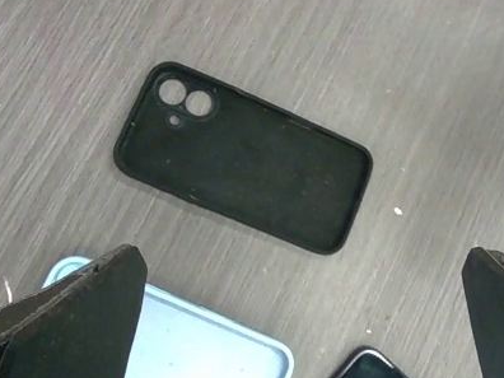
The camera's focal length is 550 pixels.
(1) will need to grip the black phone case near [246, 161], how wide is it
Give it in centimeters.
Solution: roughly 8 centimetres
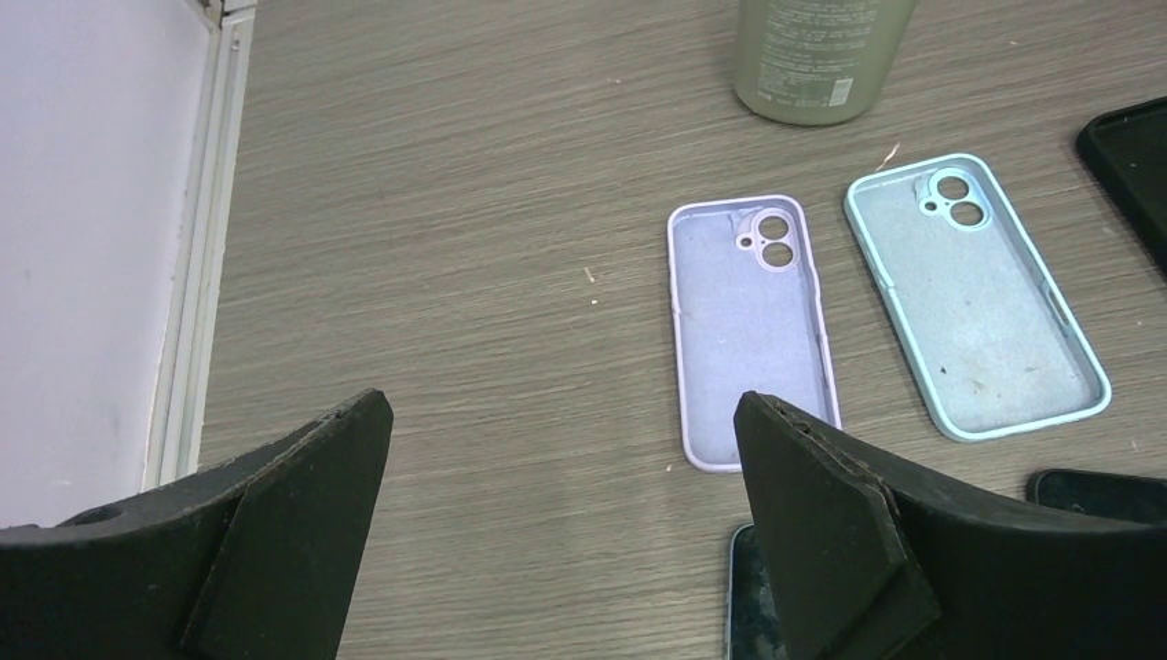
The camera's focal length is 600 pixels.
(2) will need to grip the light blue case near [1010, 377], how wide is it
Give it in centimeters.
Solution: roughly 8 centimetres
